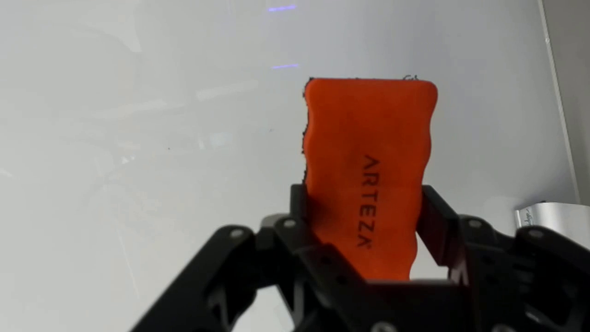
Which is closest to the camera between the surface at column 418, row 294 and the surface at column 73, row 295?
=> the surface at column 418, row 294
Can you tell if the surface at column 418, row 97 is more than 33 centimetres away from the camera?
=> no
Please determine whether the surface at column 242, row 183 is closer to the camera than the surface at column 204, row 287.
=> no
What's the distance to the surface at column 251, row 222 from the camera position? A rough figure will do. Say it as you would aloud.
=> thirty-five centimetres
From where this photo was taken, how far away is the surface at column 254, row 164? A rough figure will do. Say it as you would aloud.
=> thirty-five centimetres
